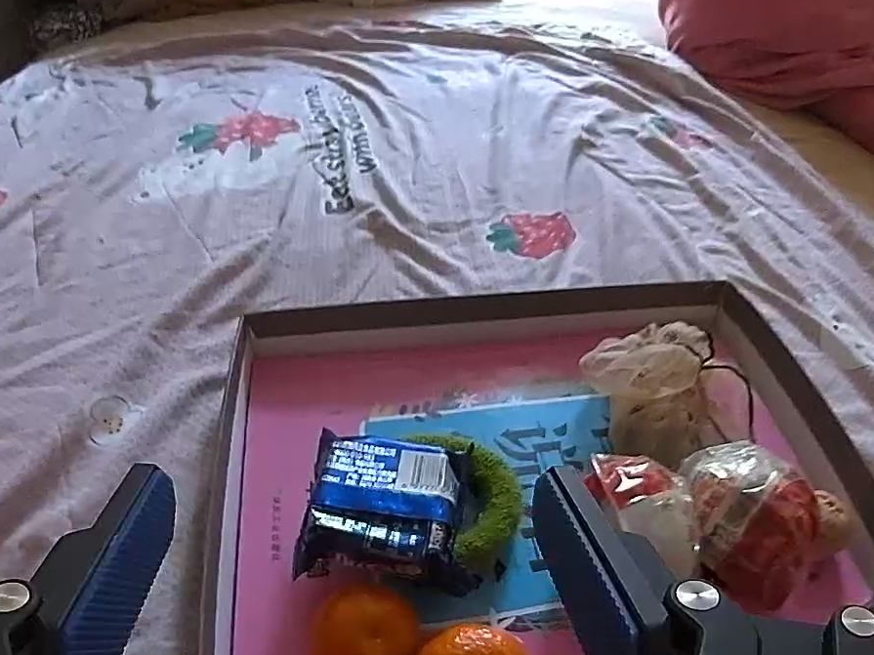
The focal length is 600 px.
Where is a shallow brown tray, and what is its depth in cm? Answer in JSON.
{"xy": [786, 383], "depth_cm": 27.5}
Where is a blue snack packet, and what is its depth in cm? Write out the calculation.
Position in the image: (385, 506)
Edges: (306, 502), (463, 518)
Apparent size = sqrt((463 - 306)^2 + (518 - 502)^2) = 158 px
Real size: about 5.7 cm
Depth = focal length * real size / apparent size = 600 * 5.7 / 158 = 21.6 cm
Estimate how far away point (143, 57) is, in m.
0.766
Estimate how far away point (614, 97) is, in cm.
60.2
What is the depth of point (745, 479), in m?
0.196
